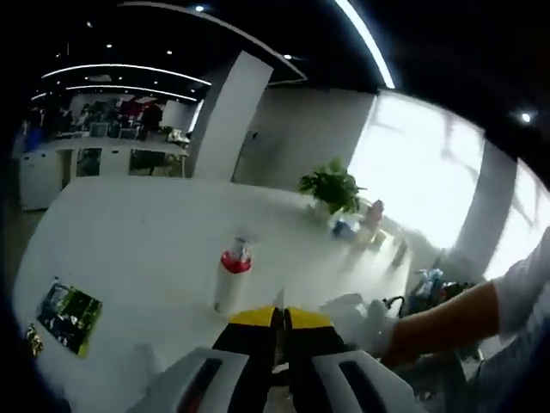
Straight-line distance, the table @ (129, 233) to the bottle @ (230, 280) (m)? The distance is about 0.355 m.
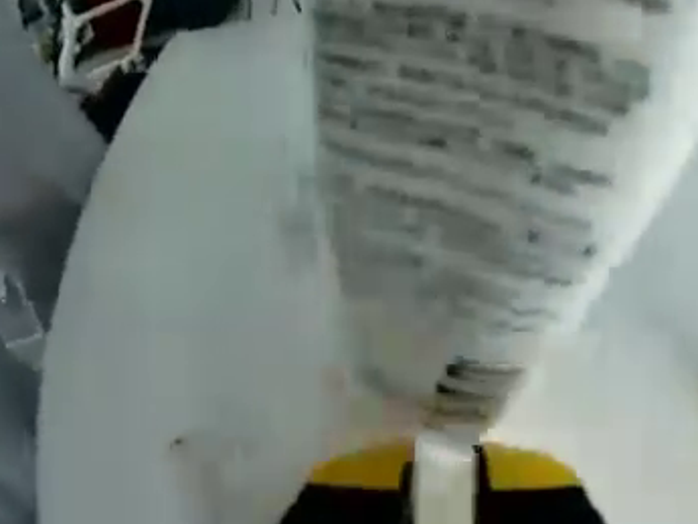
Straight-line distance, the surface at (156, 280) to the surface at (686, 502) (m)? The distance is about 0.231 m.
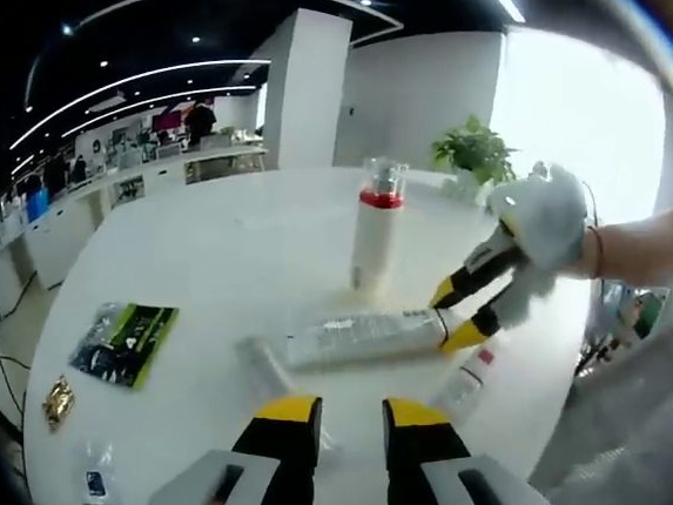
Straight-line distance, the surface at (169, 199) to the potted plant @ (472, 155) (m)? The distance is about 1.120 m.
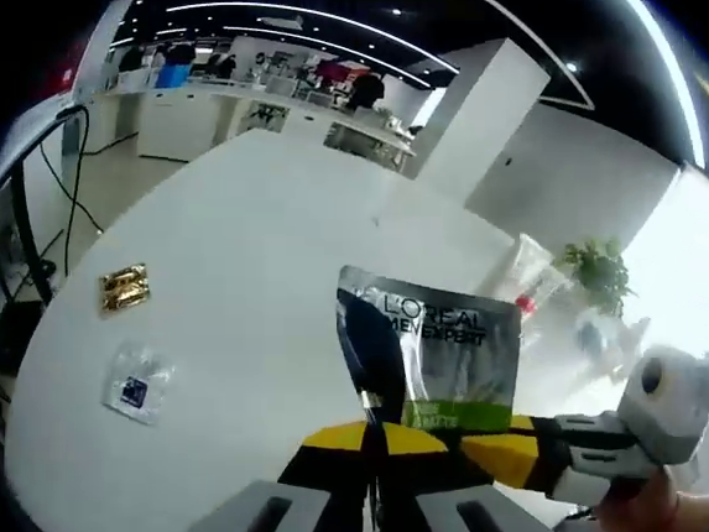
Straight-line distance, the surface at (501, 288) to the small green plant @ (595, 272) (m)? The distance is about 0.897 m.
